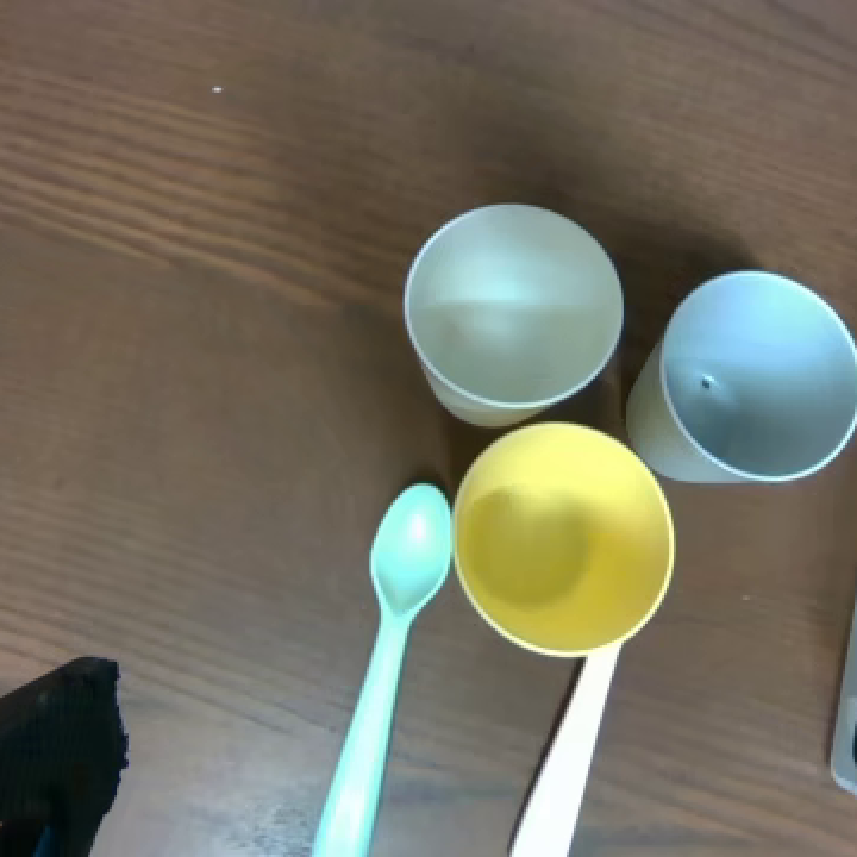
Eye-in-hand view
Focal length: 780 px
Give the depth of the spoon at (413, 543) relative to the camera. Roughly is fine. 33 centimetres
How far forward is the yellow cup at (560, 510), measured from the fingertips along where the gripper points? Roughly is fine. 22 centimetres
How far left or right should I steer the arm to line up with the spoon at (413, 543)? Roughly is fine. left 3 centimetres
Is the target, the yellow cup at (560, 510), left or right of where the fingers are? right
